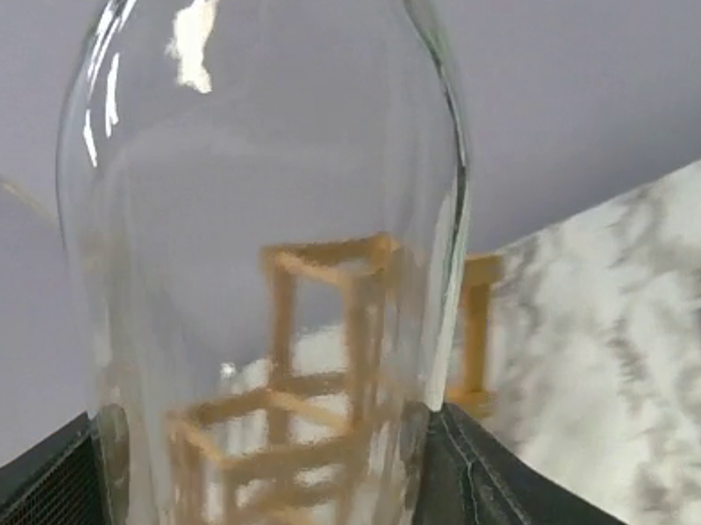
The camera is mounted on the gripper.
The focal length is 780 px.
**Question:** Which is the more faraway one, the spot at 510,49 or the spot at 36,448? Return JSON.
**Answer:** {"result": "spot at 510,49"}

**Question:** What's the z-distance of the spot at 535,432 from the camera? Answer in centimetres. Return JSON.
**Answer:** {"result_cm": 64.4}

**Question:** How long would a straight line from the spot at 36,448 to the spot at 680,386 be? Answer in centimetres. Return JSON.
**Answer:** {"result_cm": 56.8}

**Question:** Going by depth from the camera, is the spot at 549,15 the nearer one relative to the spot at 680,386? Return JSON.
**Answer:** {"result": false}

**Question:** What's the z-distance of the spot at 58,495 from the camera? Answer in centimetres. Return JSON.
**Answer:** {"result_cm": 10.2}

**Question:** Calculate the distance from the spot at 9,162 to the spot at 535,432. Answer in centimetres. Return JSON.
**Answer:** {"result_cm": 63.5}

